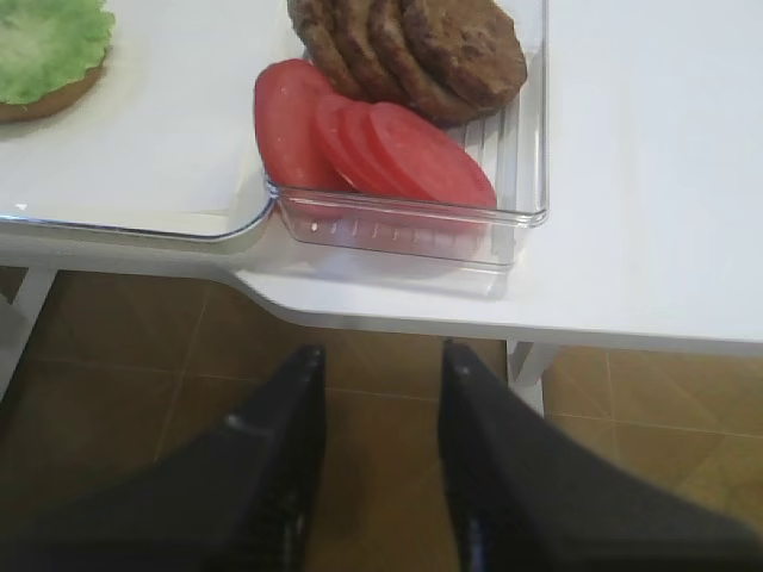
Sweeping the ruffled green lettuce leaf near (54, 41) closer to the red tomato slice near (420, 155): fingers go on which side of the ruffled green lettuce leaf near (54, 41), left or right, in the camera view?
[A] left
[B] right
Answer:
[A]
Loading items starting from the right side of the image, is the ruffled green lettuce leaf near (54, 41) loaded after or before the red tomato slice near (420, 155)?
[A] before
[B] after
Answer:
[B]
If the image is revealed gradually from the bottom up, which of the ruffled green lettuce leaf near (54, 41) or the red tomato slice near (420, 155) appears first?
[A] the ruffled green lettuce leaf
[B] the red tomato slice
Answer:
[B]
